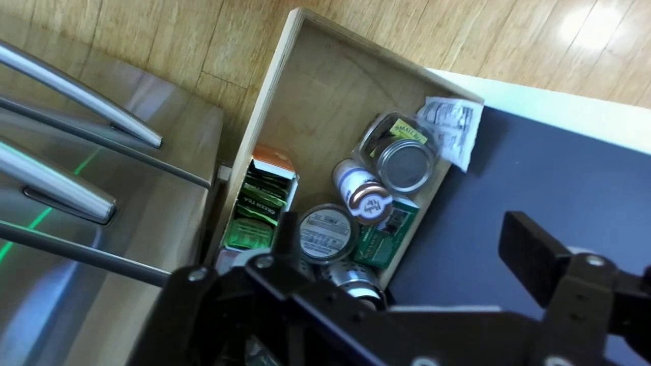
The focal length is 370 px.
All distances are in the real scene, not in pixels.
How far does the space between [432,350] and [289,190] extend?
0.501 m

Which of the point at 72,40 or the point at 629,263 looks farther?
the point at 72,40

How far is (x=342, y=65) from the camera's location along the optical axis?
606mm

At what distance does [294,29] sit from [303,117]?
14.5 cm

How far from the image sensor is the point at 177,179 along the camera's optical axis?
1.726ft

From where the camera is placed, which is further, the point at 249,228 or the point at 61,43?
the point at 61,43

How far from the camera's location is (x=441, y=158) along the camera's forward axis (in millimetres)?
644

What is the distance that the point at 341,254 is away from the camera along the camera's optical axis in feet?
2.221

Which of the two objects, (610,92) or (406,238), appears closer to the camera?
(406,238)

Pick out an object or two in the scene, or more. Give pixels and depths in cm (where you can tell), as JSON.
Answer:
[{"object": "clear jar", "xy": [404, 162]}, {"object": "white pouch", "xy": [455, 127], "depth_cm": 61.1}, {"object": "can", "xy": [361, 193], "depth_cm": 56.6}, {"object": "round-lidded tin", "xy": [327, 233], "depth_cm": 65.9}, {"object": "green box", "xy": [384, 239], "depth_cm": 66.7}]

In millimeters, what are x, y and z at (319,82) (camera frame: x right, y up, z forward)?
(-15, 169, 615)

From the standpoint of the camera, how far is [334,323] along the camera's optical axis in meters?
0.083

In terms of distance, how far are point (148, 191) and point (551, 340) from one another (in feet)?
1.549

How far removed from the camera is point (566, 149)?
453mm

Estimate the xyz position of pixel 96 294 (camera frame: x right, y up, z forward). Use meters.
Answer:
(-0.186, -0.088, 0.299)

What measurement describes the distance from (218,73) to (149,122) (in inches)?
18.04

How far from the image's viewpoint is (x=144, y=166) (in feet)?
1.672

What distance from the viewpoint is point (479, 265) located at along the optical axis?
532mm
